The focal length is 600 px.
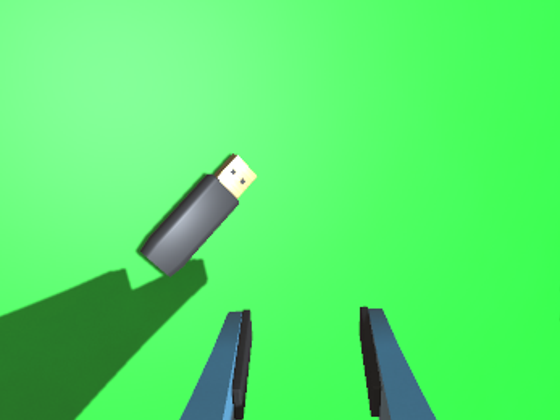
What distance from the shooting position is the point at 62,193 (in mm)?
203

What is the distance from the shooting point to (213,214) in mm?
223

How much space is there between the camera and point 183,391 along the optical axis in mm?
238

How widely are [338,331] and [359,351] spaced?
1.8cm

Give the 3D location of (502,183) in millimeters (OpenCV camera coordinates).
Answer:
(114, -14, 304)

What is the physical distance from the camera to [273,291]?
25.0 cm

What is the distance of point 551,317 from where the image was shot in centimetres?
34.5

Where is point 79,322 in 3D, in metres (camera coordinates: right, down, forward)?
(-0.071, 0.040, 0.213)

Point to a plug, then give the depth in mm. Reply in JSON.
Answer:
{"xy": [197, 215], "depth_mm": 220}

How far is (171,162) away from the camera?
0.720 feet

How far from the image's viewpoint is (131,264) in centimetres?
21.9

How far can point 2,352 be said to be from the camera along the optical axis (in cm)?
20.3
